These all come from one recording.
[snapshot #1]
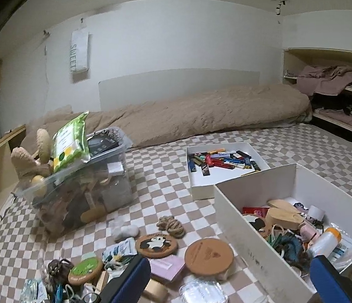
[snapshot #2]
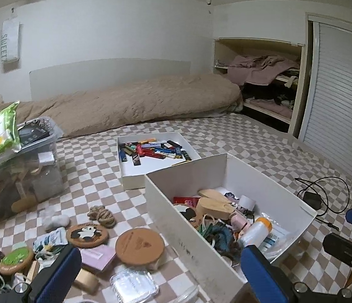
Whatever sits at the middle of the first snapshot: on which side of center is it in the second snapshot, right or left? left
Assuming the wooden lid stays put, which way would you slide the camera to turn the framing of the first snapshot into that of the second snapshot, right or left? right
